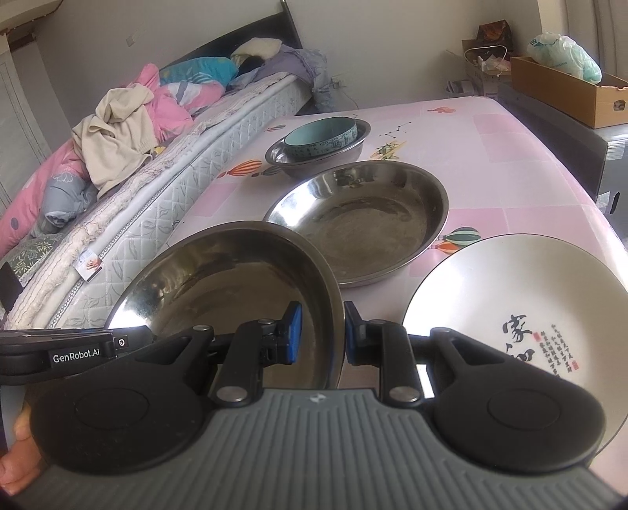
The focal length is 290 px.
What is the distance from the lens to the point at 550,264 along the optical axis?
0.182 m

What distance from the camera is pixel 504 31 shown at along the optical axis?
3.509ft

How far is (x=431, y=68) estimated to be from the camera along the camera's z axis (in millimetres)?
1566

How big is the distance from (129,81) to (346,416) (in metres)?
3.127

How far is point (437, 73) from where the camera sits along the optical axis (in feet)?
5.180

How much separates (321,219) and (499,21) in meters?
1.780

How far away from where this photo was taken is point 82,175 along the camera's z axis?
0.834m

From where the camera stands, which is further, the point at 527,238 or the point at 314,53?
the point at 314,53

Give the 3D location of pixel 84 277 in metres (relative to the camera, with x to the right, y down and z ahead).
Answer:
(-0.497, 0.083, 0.477)

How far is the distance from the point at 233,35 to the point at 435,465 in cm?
228.2

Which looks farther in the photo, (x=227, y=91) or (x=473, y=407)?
(x=227, y=91)

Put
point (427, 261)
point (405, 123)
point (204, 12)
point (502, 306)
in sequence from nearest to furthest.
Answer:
point (502, 306), point (427, 261), point (405, 123), point (204, 12)

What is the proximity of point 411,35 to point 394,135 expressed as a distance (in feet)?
5.066

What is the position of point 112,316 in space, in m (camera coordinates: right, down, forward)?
(-0.153, 0.057, 0.175)

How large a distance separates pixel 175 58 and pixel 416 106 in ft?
7.390

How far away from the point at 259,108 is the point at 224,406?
1.330 m

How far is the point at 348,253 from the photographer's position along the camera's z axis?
299mm

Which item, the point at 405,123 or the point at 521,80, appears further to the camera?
the point at 521,80

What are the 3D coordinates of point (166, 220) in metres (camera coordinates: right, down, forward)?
(-0.424, -0.053, 0.748)

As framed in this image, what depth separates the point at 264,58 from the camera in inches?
62.73

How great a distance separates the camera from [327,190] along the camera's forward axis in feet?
1.205

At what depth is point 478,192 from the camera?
1.012ft

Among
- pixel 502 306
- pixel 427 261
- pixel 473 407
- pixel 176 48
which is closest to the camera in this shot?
pixel 473 407
